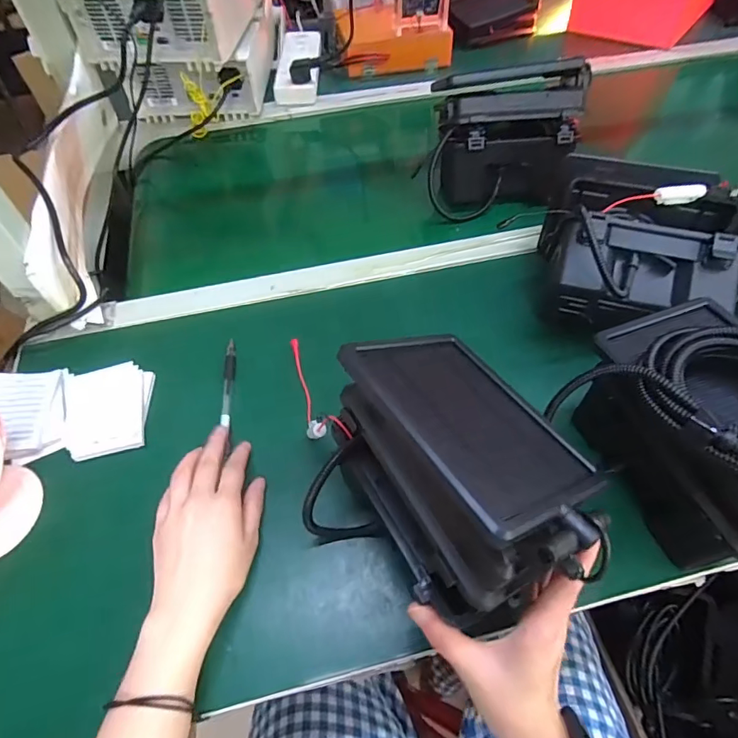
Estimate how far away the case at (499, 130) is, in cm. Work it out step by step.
Edges: (474, 71), (473, 219)
Actual span ≈ 19.3 cm
Span in pixels = √((474 - 473)² + (219 - 71)²) = 148 px
Focal length ≈ 470 px
Distance = focal length · actual span / span in pixels = 470 · 19.3 / 148 = 61.3 cm
